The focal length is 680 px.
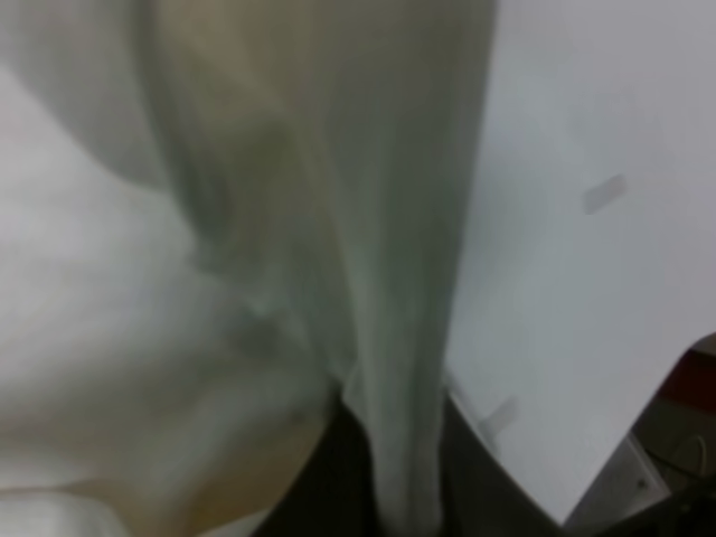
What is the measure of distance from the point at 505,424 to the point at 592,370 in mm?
59

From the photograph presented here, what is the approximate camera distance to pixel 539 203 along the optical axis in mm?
296

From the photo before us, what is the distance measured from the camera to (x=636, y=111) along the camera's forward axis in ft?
1.034

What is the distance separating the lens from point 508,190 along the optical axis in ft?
0.936

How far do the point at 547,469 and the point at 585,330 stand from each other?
6.7 cm

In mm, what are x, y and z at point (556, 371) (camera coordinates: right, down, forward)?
(92, 49, 316)

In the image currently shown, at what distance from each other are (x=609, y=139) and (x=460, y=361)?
0.406 feet

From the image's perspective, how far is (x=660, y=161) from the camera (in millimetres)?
330

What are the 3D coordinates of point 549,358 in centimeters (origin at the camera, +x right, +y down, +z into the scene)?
(8.8, 4.3, 31.3)

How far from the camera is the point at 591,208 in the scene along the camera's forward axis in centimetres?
31.2

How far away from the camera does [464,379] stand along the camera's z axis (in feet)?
0.929

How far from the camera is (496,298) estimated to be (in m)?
0.290

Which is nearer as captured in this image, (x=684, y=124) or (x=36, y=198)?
(x=36, y=198)

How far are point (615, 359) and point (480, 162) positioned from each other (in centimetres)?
13.3

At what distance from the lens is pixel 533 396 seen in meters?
0.310

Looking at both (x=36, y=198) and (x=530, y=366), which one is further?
(x=530, y=366)

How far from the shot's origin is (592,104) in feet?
0.987

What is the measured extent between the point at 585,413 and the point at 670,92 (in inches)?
6.22

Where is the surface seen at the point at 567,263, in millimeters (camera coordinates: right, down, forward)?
(95, -1, 310)
